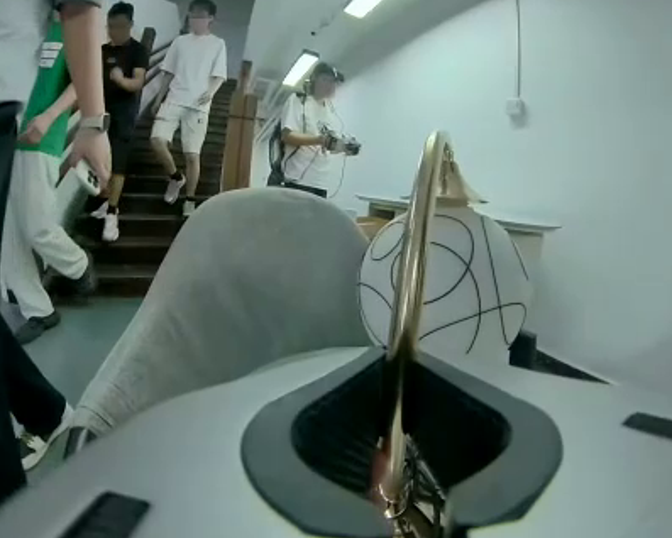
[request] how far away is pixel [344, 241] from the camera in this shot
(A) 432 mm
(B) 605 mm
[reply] (A) 432 mm
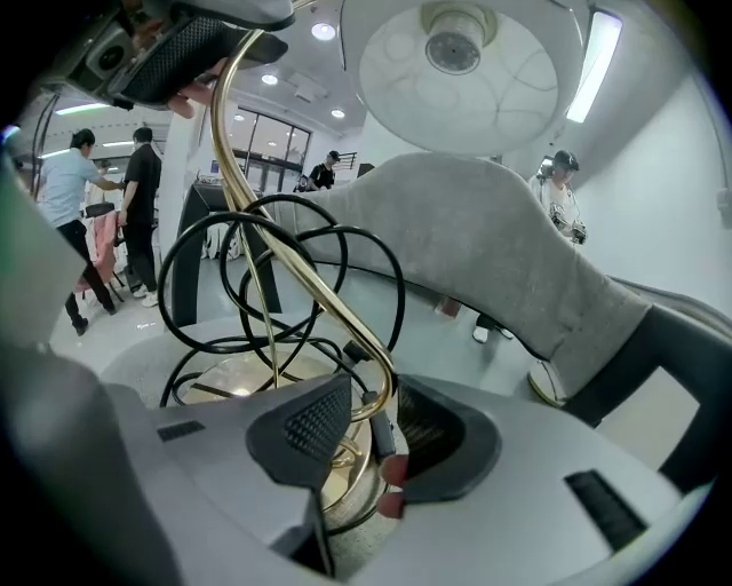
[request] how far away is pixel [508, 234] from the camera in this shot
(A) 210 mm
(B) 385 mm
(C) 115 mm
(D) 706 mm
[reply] (A) 210 mm
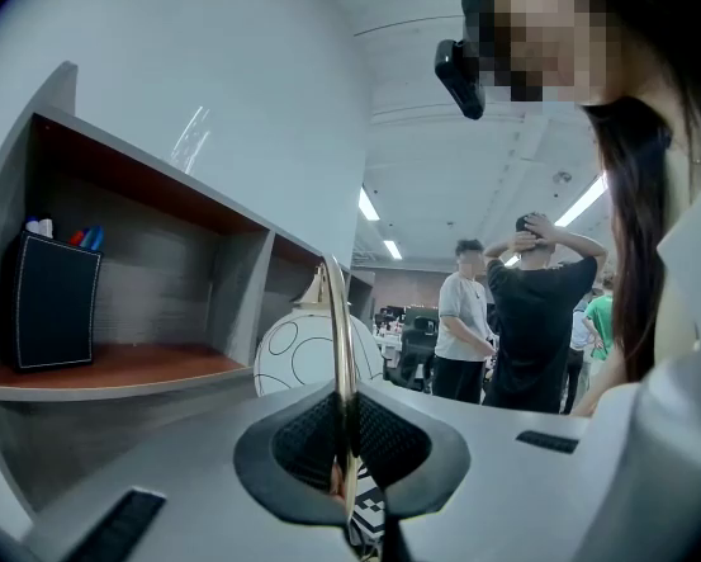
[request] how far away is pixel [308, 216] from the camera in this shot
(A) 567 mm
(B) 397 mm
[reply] (A) 567 mm
